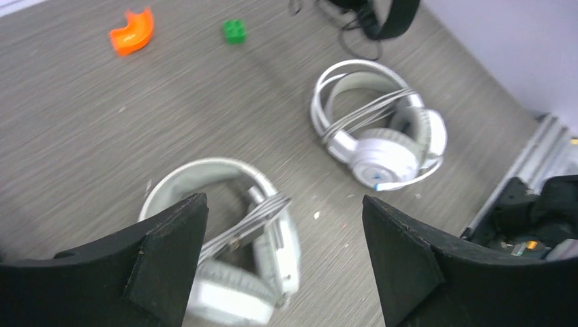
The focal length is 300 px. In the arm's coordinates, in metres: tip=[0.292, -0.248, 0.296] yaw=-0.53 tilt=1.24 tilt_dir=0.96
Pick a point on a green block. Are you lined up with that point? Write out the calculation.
Green block: pixel (234, 26)
Where the gripper would land if lowered vertically: (248, 239)
Gap right in the picture ≈ -0.032 m
Gap up in the picture ≈ 0.350 m
Picture right, in the arm's axes = (cos(yaw), sin(yaw)) = (cos(-0.53), sin(-0.53)) = (0.863, -0.506)
Picture up, in the arm's axes = (-sin(yaw), cos(yaw)) = (0.506, 0.863)
Move = gap right × picture right + gap up × picture up = -0.032 × (0.863, -0.506) + 0.350 × (0.506, 0.863) = (0.149, 0.318) m
New position = tip + move = (0.292, -0.248) + (0.149, 0.318) = (0.441, 0.070) m
Length of the move = √(0.149² + 0.318²) = 0.351 m
Lined up (within 0.02 m)? 0.351 ≥ 0.02, so no
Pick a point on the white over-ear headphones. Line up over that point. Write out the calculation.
White over-ear headphones: pixel (394, 157)
Where the gripper would land if lowered vertically: (248, 239)
Gap right in the picture ≈ 0.191 m
Gap up in the picture ≈ 0.113 m
Picture right, in the arm's axes = (cos(yaw), sin(yaw)) = (cos(-0.53), sin(-0.53)) = (0.863, -0.506)
Picture up, in the arm's axes = (-sin(yaw), cos(yaw)) = (0.506, 0.863)
Move = gap right × picture right + gap up × picture up = 0.191 × (0.863, -0.506) + 0.113 × (0.506, 0.863) = (0.222, 0.001) m
New position = tip + move = (0.292, -0.248) + (0.222, 0.001) = (0.514, -0.247) m
Length of the move = √(0.222² + 0.001²) = 0.222 m
Lined up before the move (within 0.02 m)? 0.222 ≥ 0.02, so no
